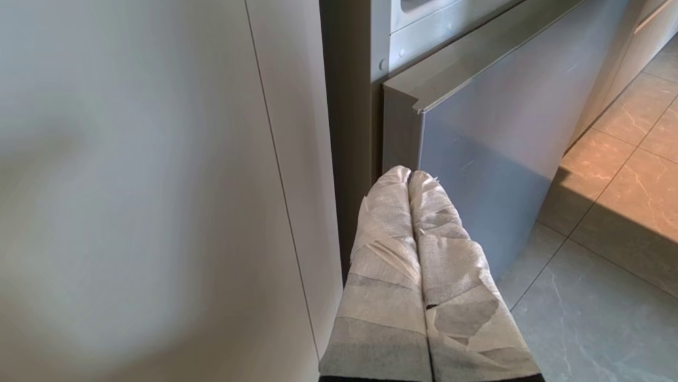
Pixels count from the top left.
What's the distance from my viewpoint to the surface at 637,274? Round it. Estimated at 118 centimetres.
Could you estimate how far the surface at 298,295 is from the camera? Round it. Depth: 55 centimetres.
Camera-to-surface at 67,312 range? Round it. Maybe 31 centimetres.
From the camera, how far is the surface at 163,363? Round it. 42 centimetres.
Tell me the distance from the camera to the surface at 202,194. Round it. It's 35 centimetres away.
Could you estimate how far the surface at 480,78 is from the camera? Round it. Its depth is about 43 centimetres.
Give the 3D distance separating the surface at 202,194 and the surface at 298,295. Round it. roughly 25 centimetres
